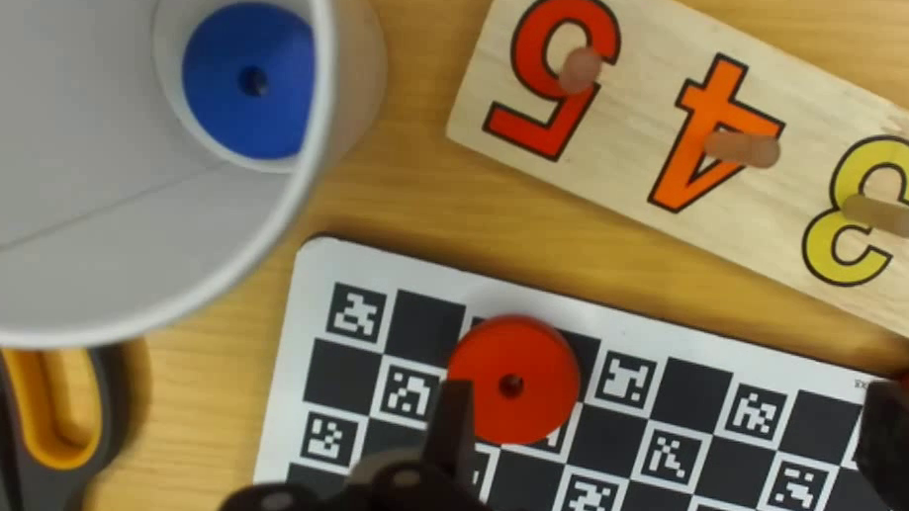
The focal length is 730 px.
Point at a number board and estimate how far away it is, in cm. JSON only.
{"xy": [796, 177], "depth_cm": 19.1}
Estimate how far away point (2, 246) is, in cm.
12.4
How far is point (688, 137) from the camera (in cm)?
18.9
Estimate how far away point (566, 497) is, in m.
0.22
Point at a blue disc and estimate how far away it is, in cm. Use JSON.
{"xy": [227, 84], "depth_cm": 18.2}
